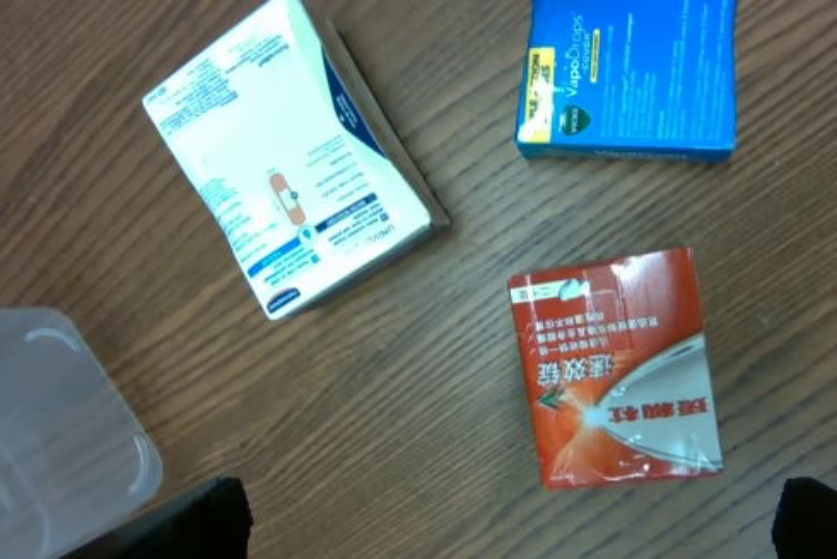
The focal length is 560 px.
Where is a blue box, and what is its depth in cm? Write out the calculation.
Position in the image: (627, 77)
Edge pixels: (521, 81), (735, 81)
Apparent size = 735 − 521 = 214 px
Physical size ≈ 7.8 cm
Depth = focal length × physical size ÷ apparent size = 560 × 7.8 ÷ 214 = 20.4 cm
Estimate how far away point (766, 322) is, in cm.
23.1
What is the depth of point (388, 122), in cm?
25.0
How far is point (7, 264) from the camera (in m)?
0.290
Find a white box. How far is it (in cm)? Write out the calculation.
Position in the image: (287, 154)
Edge pixels: (219, 37), (363, 276)
Apparent size = √((363 − 219)² + (276 − 37)²) = 279 px
Physical size ≈ 11.2 cm
Depth = focal length × physical size ÷ apparent size = 560 × 11.2 ÷ 279 = 22.5 cm
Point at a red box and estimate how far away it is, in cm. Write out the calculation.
Position in the image: (614, 363)
Edge pixels: (599, 264), (635, 481)
Apparent size = √((635 − 599)² + (481 − 264)²) = 220 px
Physical size ≈ 8.6 cm
Depth = focal length × physical size ÷ apparent size = 560 × 8.6 ÷ 220 = 21.9 cm
